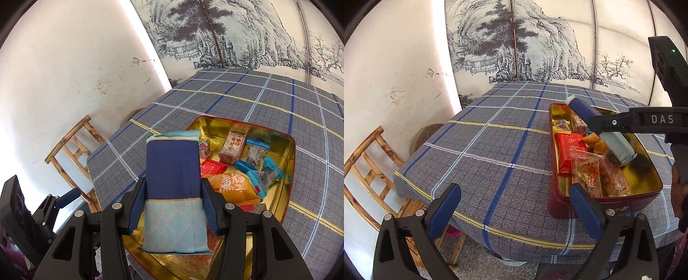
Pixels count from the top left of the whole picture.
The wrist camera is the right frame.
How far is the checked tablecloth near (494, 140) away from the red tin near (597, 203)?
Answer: 23.1 centimetres.
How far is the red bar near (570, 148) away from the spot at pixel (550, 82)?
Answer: 69.1 centimetres.
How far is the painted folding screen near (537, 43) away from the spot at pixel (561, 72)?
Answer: 23.9 centimetres.
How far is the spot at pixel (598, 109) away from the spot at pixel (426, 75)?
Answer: 100.2 centimetres.
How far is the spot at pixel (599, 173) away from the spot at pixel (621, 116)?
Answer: 10.2 centimetres.
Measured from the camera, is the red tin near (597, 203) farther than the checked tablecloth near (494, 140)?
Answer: No.
